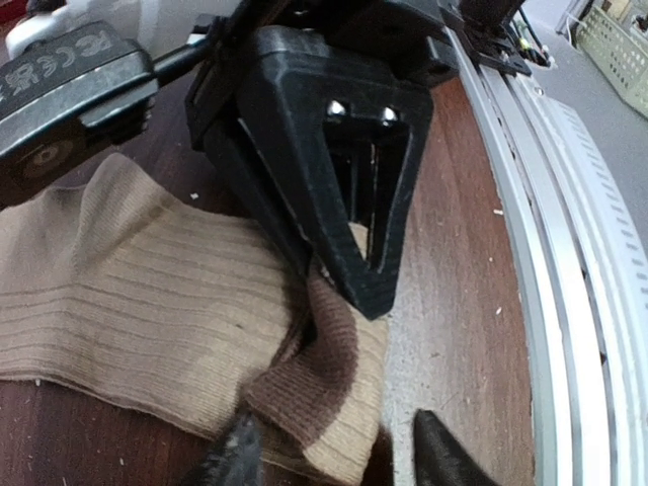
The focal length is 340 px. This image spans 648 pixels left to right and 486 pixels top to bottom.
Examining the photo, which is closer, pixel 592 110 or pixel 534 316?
pixel 534 316

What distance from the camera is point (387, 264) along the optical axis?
106mm

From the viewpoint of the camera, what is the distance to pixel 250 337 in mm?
107

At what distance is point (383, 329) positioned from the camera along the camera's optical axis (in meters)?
0.10

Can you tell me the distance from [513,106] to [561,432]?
0.767ft

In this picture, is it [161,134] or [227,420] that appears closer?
[227,420]

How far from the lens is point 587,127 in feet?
0.82

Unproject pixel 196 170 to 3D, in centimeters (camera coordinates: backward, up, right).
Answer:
(-14.6, 3.8, -6.3)

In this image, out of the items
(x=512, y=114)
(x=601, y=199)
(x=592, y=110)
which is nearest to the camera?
(x=601, y=199)

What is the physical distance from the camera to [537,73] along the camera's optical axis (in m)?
0.28

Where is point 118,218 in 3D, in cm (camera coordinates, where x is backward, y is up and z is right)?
(-11.8, 1.4, -8.6)

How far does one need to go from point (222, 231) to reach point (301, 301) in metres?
0.04

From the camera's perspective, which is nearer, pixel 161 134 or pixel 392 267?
pixel 392 267

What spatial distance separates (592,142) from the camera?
23.6 centimetres

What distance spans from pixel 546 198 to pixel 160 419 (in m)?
0.23

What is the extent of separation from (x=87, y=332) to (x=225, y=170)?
7.8cm

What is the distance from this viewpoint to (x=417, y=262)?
142 millimetres

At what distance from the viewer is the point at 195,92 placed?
11.4cm

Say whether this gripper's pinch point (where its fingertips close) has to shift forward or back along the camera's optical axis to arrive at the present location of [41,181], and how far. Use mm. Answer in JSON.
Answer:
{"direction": "back", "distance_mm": 25}

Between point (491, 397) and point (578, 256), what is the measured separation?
107mm

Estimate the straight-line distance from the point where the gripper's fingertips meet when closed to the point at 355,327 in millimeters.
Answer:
32

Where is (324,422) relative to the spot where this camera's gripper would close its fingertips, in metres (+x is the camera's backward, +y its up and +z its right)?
(0.015, 0.010, -0.003)

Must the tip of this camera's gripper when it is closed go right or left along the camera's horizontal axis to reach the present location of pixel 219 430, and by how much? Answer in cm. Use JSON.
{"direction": "left", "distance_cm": 3.7}

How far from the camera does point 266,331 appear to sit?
109mm

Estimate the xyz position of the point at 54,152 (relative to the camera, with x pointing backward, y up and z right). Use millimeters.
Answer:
(-61, 24, -67)

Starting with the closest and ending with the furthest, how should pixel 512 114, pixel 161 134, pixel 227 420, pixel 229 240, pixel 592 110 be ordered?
pixel 227 420 < pixel 229 240 < pixel 161 134 < pixel 512 114 < pixel 592 110

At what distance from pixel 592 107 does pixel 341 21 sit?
369 millimetres
